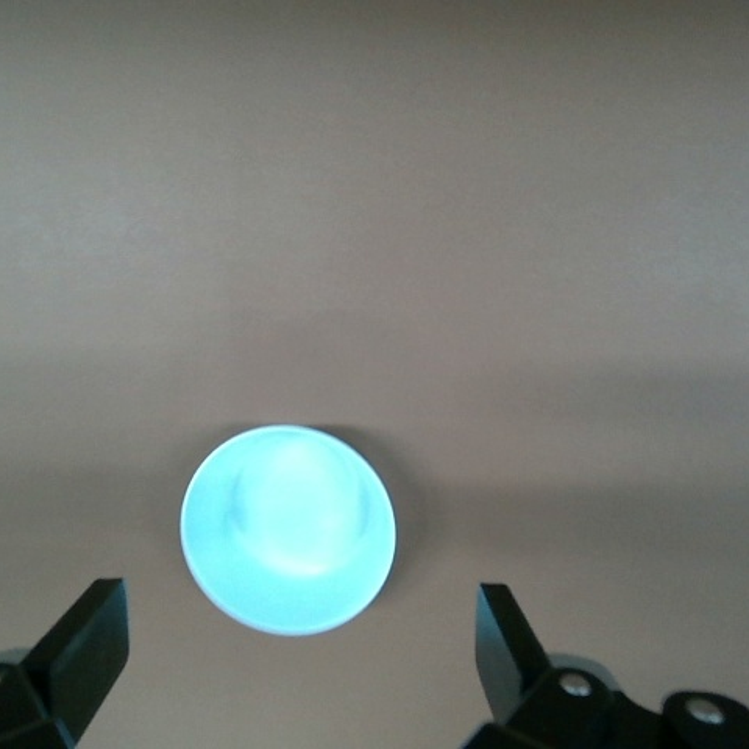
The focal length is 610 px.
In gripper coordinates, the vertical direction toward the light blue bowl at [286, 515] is down.
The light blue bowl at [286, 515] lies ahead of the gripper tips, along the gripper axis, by 20 centimetres.
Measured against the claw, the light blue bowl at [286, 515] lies left.
